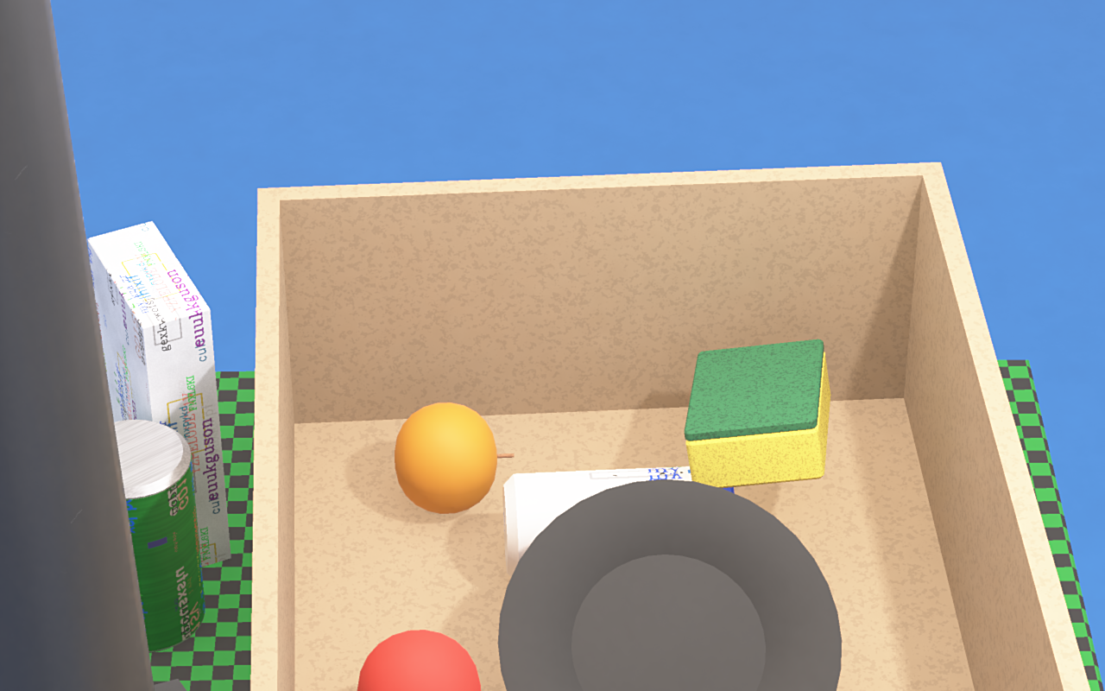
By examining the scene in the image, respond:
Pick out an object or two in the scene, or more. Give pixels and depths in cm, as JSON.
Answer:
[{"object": "box", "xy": [162, 360], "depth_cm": 173.9}]

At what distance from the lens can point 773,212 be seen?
1.864 m

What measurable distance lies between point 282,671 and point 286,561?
0.121 metres

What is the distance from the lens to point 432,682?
1667 millimetres

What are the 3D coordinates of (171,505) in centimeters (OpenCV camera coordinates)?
(-20.7, 8.7, 172.4)

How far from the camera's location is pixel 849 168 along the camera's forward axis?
6.102 ft

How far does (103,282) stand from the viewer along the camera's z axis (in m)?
1.779

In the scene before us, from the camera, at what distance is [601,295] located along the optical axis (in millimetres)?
1894

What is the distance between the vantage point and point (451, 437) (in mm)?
1833

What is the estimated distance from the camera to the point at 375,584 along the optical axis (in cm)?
182.4

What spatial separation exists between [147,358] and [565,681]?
0.944 feet

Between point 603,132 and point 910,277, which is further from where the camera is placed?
point 603,132

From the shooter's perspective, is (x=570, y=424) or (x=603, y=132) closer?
(x=570, y=424)

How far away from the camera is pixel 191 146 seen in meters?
3.279

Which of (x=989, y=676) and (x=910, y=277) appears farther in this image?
(x=910, y=277)

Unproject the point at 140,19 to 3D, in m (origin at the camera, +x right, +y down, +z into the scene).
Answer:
(-0.451, -0.356, 3.473)

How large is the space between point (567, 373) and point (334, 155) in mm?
1373

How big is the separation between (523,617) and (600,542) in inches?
2.40
